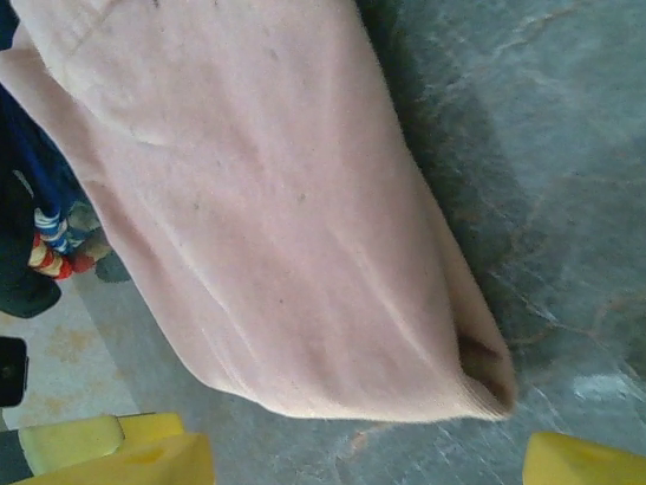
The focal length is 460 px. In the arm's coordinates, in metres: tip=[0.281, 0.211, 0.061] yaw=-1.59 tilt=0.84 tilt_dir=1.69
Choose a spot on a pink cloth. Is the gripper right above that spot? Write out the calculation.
Pink cloth: pixel (252, 150)
Where the gripper would land: (457, 384)
Error right in the image ≈ -0.083 m
Error up in the image ≈ 0.038 m
Image right, in the arm's axes = (cos(yaw), sin(yaw)) = (cos(-1.59), sin(-1.59)) = (-0.019, -1.000)
Image up, in the arm's axes = (-sin(yaw), cos(yaw)) = (1.000, -0.019)
Move = error right × image right + error up × image up = -0.083 × (-0.019, -1.000) + 0.038 × (1.000, -0.019) = (0.040, 0.082) m
Target = tip + move = (0.281, 0.211) + (0.040, 0.082) = (0.321, 0.293) m
Length of the move = √(0.040² + 0.082²) = 0.091 m
Lined up (within 0.02 m)? 0.091 ≥ 0.02, so no
